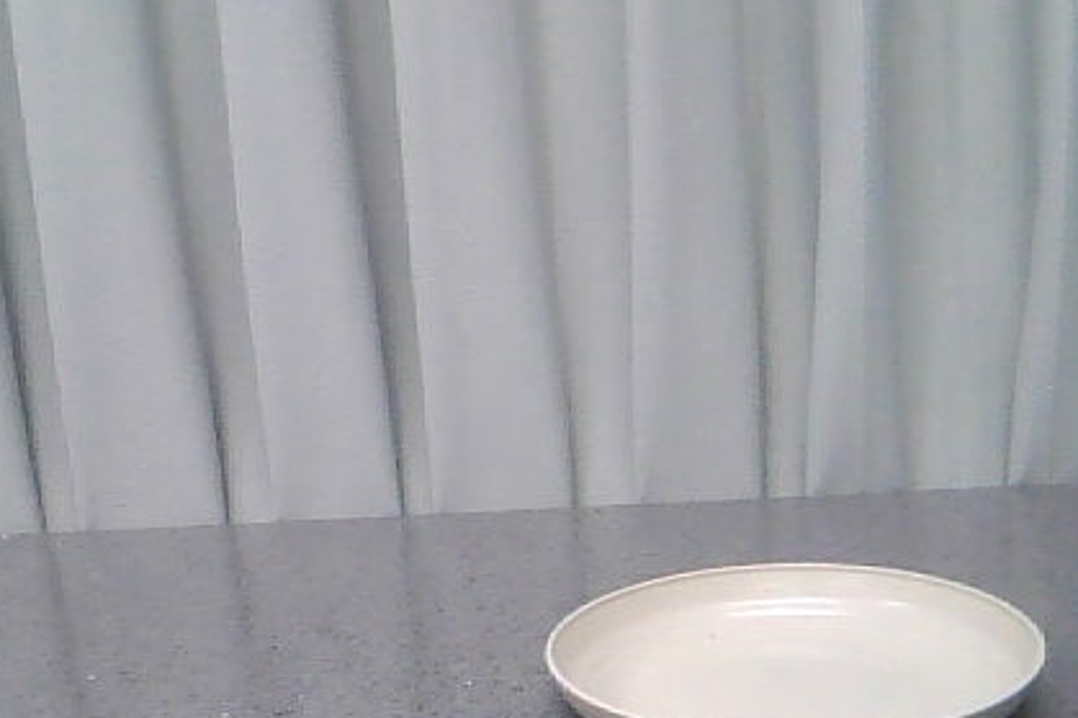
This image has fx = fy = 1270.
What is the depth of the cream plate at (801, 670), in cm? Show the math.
Physical span ≈ 18.7 cm
Endpoints: (551, 670), (1038, 670)
Span in the image = 1038 - 551 = 487 px
Distance from the camera = focal length · physical span / span in the image = 1270 · 18.7 / 487 = 48.8 cm
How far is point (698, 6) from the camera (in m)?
0.778
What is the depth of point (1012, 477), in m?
0.844
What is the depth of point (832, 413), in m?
0.838
